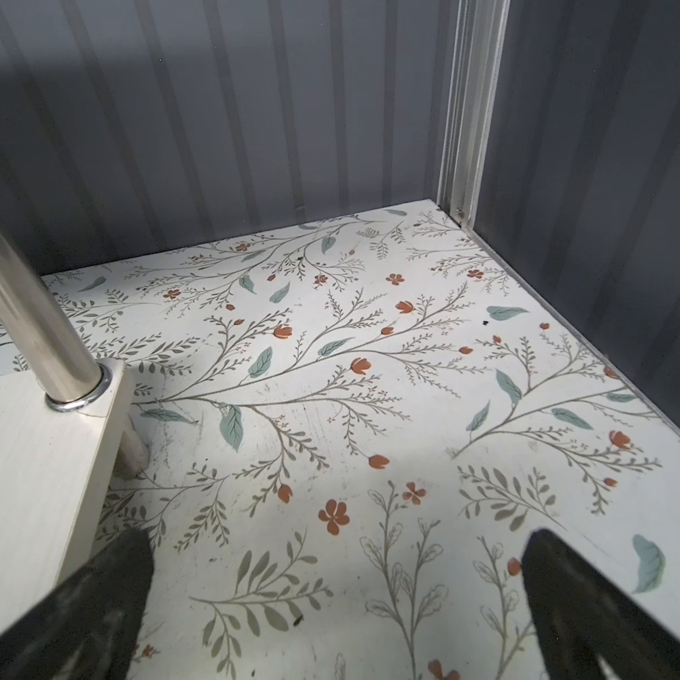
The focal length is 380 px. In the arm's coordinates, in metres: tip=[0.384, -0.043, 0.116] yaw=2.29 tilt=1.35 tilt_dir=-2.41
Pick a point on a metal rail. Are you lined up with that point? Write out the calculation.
Metal rail: pixel (38, 327)
Spot straight below the gripper: (347, 666)
Offset right in the image ~ -0.128 m
Offset up in the image ~ 0.088 m
Image right, in the arm's axes = (cos(yaw), sin(yaw)) = (cos(2.29), sin(2.29)) = (-0.659, 0.752)
Image up, in the arm's axes = (-sin(yaw), cos(yaw)) = (-0.752, -0.659)
Move = offset right * image right + offset up * image up = -0.128 * (-0.659, 0.752) + 0.088 * (-0.752, -0.659) = (0.018, -0.154) m
New position = tip + move = (0.384, -0.043) + (0.018, -0.154) = (0.402, -0.197) m
Distance to move = sqrt(0.018**2 + (-0.154)**2) = 0.155 m
Lined up (within 0.02 m)? 0.155 >= 0.02, so no
